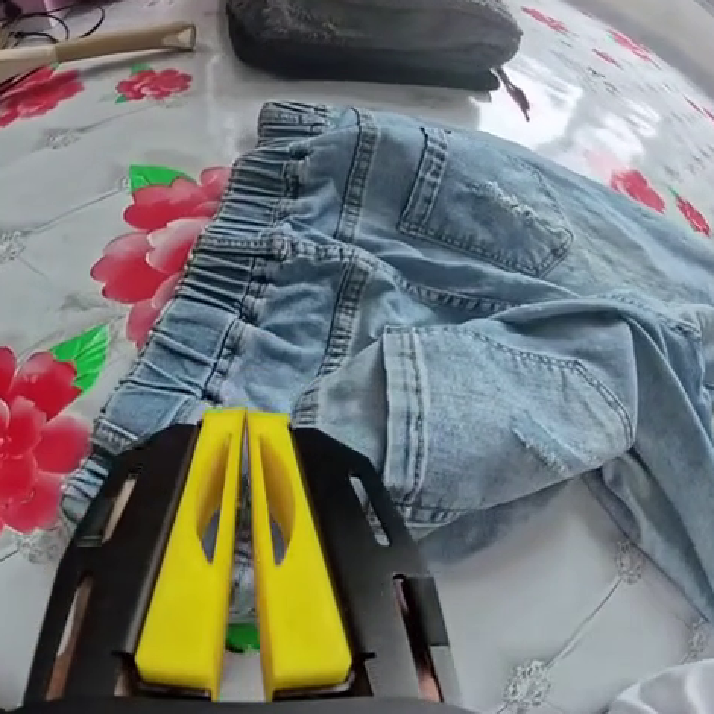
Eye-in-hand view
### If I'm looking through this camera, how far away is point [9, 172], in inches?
11.6 inches

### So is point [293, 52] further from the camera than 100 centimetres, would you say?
No

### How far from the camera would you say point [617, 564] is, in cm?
26.2 centimetres

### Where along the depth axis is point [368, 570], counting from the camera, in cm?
7.5 centimetres

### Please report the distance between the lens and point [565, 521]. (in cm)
26.4 centimetres

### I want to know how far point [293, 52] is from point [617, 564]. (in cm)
55.9 centimetres

